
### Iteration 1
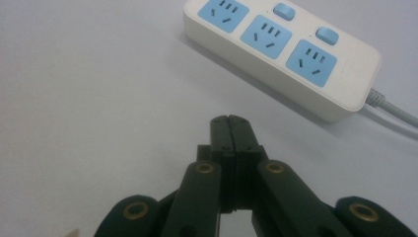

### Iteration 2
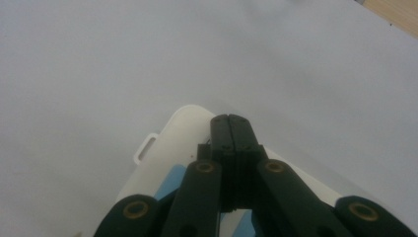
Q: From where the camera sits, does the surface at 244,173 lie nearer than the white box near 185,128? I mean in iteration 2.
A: Yes.
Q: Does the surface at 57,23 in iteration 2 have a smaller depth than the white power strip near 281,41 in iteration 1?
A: Yes.
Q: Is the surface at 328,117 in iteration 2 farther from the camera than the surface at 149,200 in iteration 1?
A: Yes.
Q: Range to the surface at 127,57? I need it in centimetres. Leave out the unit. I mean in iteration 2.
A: 14.7
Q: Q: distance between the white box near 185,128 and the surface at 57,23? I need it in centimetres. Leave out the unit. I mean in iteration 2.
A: 11.9
